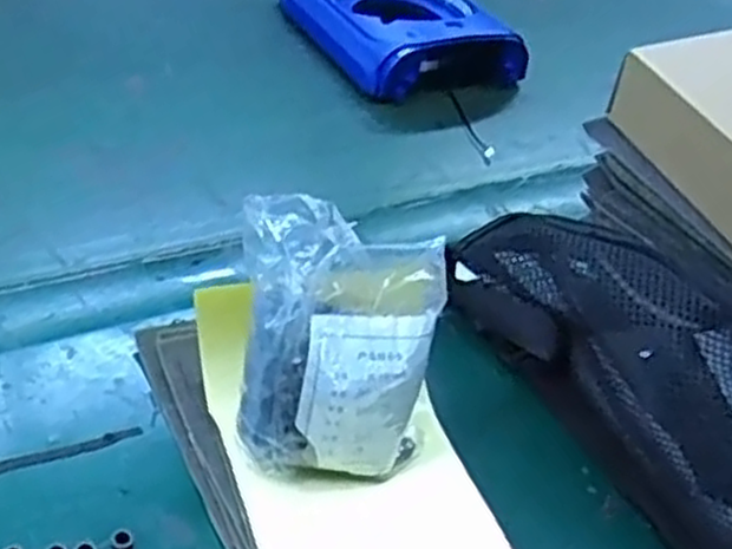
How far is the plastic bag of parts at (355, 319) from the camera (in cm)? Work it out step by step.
Edge pixels: (335, 205), (335, 473)
Actual size: about 13.2 cm
Apparent size = 473 - 205 = 268 px
Focal length: about 920 px
Distance from the camera = focal length * actual size / apparent size = 920 * 13.2 / 268 = 45.3 cm
